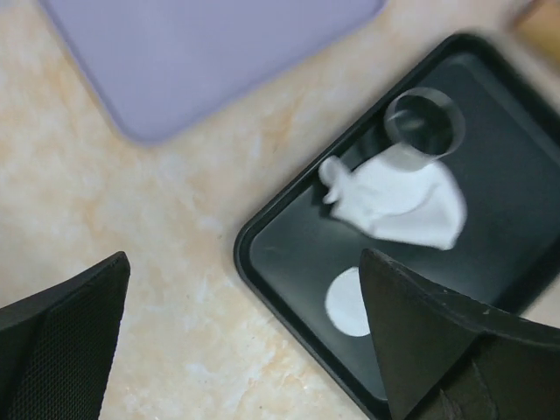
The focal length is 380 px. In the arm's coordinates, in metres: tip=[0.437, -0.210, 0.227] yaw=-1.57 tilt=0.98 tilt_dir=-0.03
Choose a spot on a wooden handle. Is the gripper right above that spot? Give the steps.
Wooden handle: pixel (553, 28)
Spot straight below the gripper: (235, 254)
Gap right in the image ≈ 0.306 m
Gap up in the image ≈ 0.218 m
Image right, in the arm's axes = (cos(yaw), sin(yaw)) = (cos(-1.57), sin(-1.57)) = (0.001, -1.000)
Image up, in the arm's axes = (-sin(yaw), cos(yaw)) = (1.000, 0.001)
Move = gap right · image right + gap up · image up = 0.306 · (0.001, -1.000) + 0.218 · (1.000, 0.001) = (0.218, -0.306) m
Target = tip + move = (0.437, -0.210) + (0.218, -0.306) = (0.655, -0.516) m
Distance to move = √(0.218² + (-0.306)²) = 0.376 m
Lined up (within 0.02 m)? 0.376 ≥ 0.02, so no
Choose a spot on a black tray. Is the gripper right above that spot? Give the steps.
Black tray: pixel (533, 177)
Spot straight below the gripper: (235, 254)
Gap right in the image ≈ 0.307 m
Gap up in the image ≈ 0.079 m
Image right, in the arm's axes = (cos(yaw), sin(yaw)) = (cos(-1.57), sin(-1.57)) = (0.001, -1.000)
Image up, in the arm's axes = (-sin(yaw), cos(yaw)) = (1.000, 0.001)
Move = gap right · image right + gap up · image up = 0.307 · (0.001, -1.000) + 0.079 · (1.000, 0.001) = (0.079, -0.307) m
Target = tip + move = (0.437, -0.210) + (0.079, -0.307) = (0.516, -0.517) m
Distance to move = √(0.079² + (-0.307)²) = 0.317 m
Lined up (within 0.02 m)? 0.317 ≥ 0.02, so no
